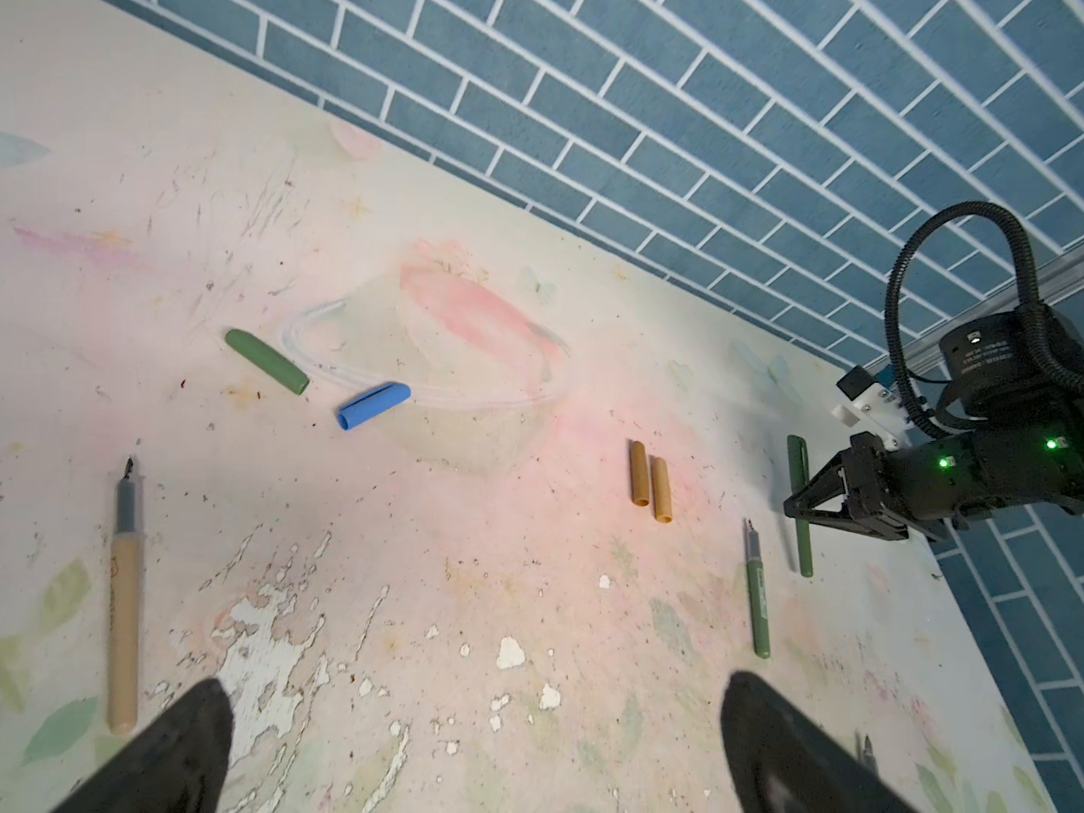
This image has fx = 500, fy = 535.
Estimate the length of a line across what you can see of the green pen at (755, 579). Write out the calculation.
True size ≈ 11.6 cm
Edges: (750, 521), (763, 657)
Size in pixels = √((763 − 750)² + (657 − 521)²) = 137 px
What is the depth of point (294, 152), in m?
0.46
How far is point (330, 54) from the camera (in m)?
0.48
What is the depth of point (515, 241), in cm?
55.4
